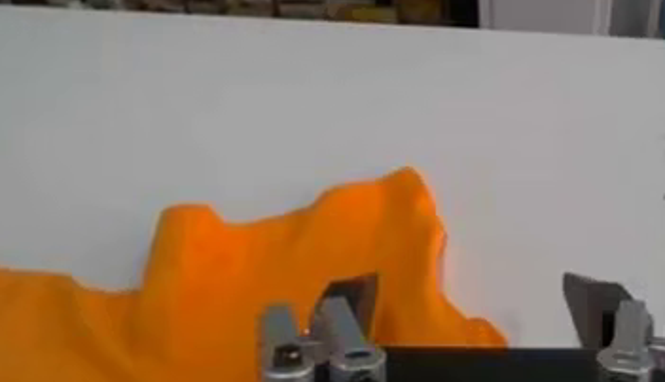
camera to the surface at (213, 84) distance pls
0.417 metres
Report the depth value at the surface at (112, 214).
0.339 metres
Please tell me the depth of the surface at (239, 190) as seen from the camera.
0.335 metres
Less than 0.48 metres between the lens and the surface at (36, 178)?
yes
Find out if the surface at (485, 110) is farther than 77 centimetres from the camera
no
